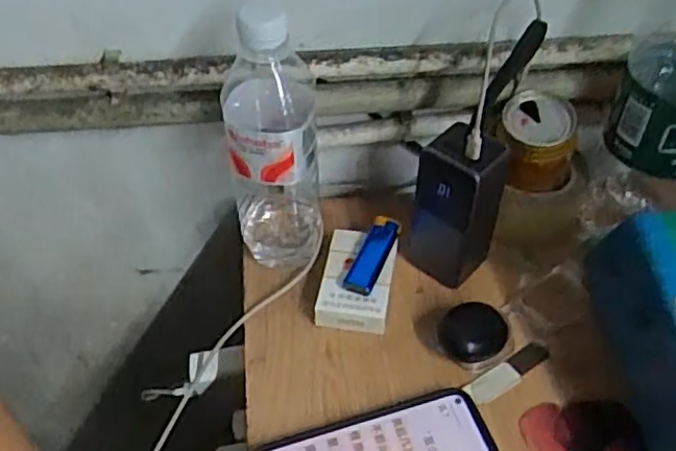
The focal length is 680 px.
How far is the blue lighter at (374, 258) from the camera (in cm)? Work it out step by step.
Edge pixels: (391, 220), (353, 293)
Physical size ≈ 6.7 cm
Size in pixels = √((391 - 353)² + (293 - 220)²) = 82 px
Distance = focal length × physical size / size in pixels = 680 × 6.7 / 82 = 55.6 cm
